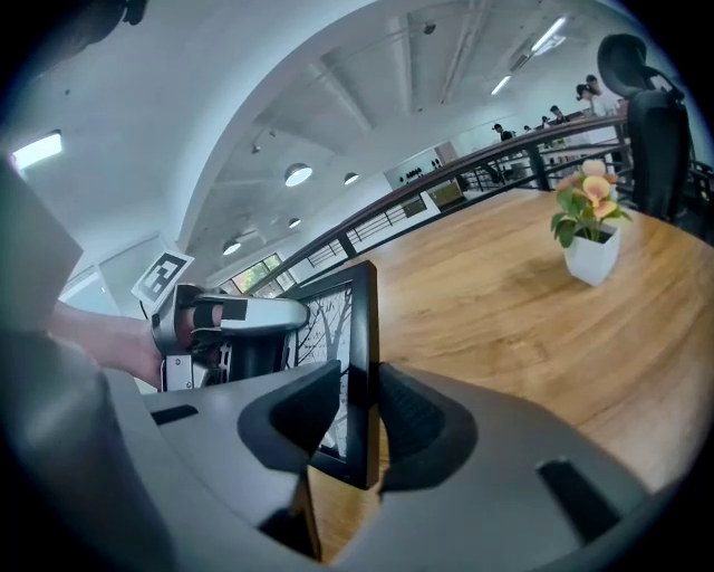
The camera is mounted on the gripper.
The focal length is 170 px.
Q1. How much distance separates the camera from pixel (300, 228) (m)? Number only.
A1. 6.26

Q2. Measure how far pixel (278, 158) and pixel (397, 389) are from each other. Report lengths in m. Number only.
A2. 4.69

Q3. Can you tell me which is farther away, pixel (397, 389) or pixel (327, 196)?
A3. pixel (327, 196)

